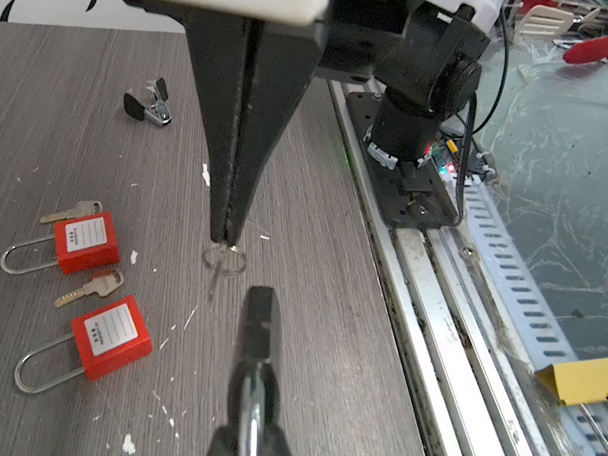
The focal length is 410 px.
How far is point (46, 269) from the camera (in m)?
0.335
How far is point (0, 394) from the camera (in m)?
0.271
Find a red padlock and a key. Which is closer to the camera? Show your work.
Red padlock: pixel (110, 332), depth ≈ 28.3 cm
Key: pixel (85, 208), depth ≈ 37.6 cm
Comparison: 28.3 < 37.6
Answer: red padlock
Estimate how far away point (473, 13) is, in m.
0.315
